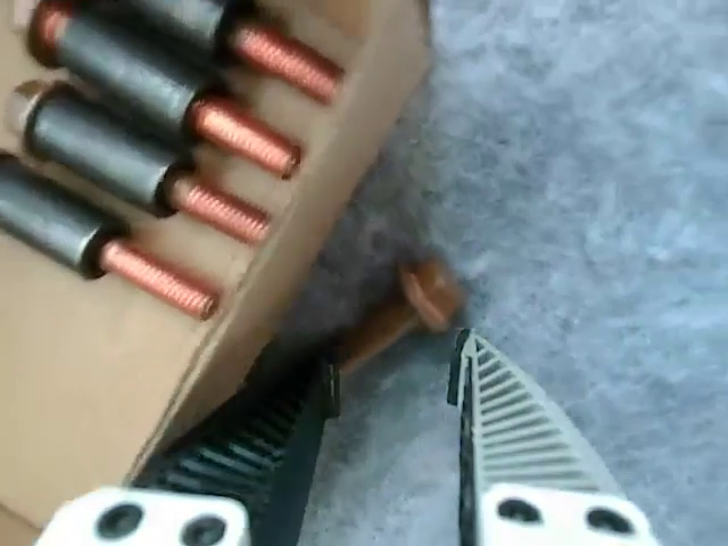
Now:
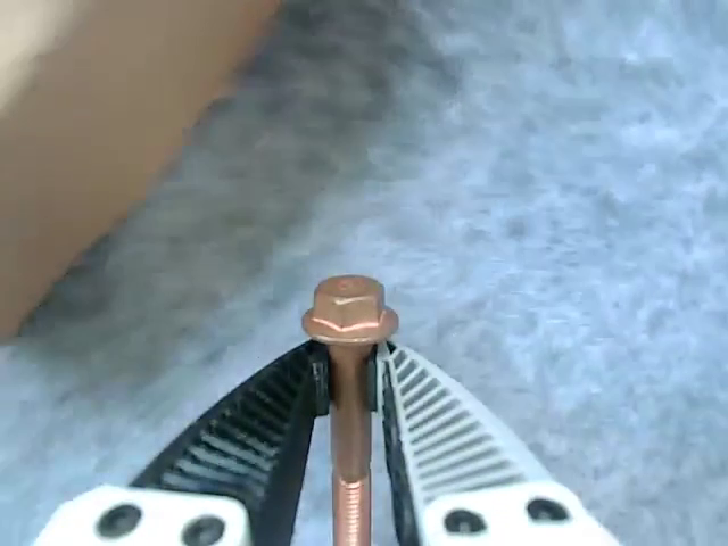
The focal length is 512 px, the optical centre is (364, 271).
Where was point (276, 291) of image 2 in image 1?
[347, 510]
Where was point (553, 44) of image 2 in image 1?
[569, 250]
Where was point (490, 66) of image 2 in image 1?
[510, 280]
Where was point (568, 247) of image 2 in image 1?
[630, 432]
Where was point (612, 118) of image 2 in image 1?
[647, 307]
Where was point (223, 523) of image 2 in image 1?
on the gripper
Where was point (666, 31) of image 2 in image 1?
[685, 217]
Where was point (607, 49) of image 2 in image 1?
[627, 245]
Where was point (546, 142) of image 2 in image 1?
[584, 339]
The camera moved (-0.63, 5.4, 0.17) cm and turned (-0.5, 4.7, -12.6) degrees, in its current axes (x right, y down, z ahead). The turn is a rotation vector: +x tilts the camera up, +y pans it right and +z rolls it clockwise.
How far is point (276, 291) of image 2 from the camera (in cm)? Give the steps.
Match in image 1: (347, 510)
Lens distortion: small
Corrected for the turn = (347, 510) rotated by (0.5, -4.7, 12.6) degrees = (253, 493)
Shift in y = 493 - 291 = 202 px
Pixels from centre = 493 - 271 = 222 px
Depth = (focal length * move down - pixels from centre * move ahead) / shift = (512 * 5.4 - 222 * 0.17) / 202 = (2764.8 - 37.74) / 202 = 2727.06 / 202 = 13.5 cm
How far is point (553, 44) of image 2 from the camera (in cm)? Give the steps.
Match in image 1: (569, 250)
Lens distortion: small
Corrected for the turn = (569, 250) rotated by (0.5, -4.7, 12.6) degrees = (522, 286)
Shift in y = 286 - 44 = 242 px
Pixels from centre = 286 - 271 = 15 px
Depth = (focal length * move down - pixels from centre * move ahead) / shift = (512 * 5.4 - 15 * 0.17) / 242 = (2764.8 - 2.55) / 242 = 2762.25 / 242 = 11.4 cm
